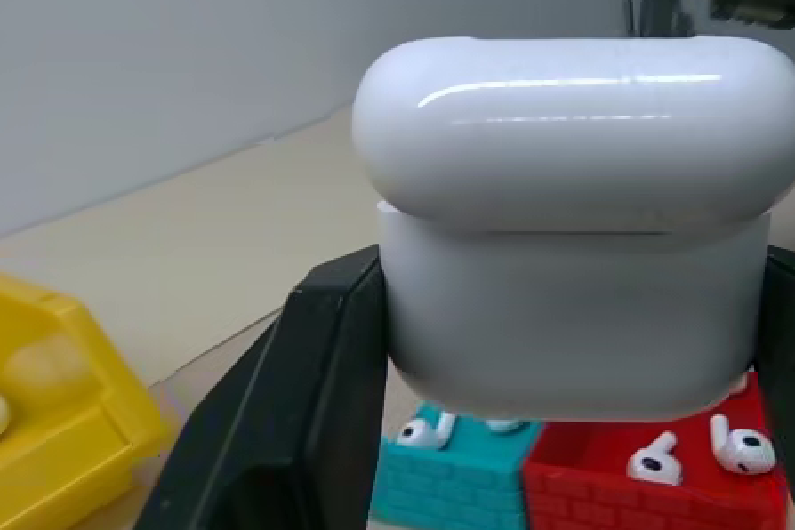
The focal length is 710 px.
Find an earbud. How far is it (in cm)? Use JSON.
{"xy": [744, 450], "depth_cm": 22.0}
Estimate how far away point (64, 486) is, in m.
0.228
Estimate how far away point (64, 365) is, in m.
0.258
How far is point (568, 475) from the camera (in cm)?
19.6
